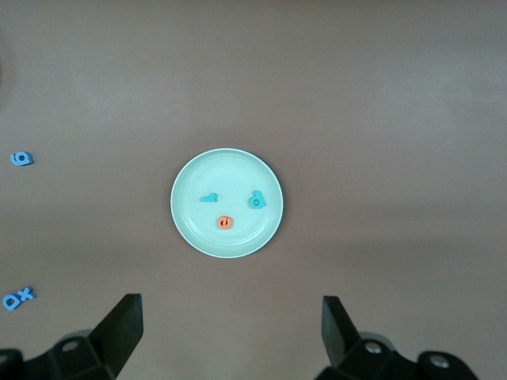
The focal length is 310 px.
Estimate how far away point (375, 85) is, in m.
0.525
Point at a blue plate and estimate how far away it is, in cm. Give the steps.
Location: (226, 194)
Edges: (170, 203), (283, 203)
Size in the image = 283 - 170 = 113 px
Actual size ≈ 19.9 cm
Distance from the camera = focal length × actual size / size in the image = 310 × 19.9 / 113 = 54.6 cm
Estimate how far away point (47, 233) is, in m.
0.585
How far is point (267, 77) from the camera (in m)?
0.527
